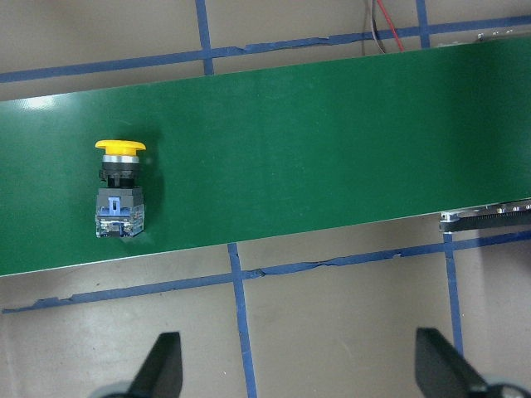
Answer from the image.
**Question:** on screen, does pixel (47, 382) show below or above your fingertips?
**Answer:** below

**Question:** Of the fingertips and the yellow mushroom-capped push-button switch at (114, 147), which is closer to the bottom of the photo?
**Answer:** the fingertips

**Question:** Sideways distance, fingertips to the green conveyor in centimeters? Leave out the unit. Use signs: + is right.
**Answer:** -2.0

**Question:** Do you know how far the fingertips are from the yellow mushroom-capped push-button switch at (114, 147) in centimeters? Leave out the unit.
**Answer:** 23.7

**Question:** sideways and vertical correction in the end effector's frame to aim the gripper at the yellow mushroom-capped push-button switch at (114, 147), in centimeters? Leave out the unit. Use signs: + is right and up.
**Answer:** -14.0, 8.3

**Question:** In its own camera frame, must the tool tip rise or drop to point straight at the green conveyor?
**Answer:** up

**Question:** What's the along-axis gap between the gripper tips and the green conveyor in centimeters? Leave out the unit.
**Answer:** 19.6

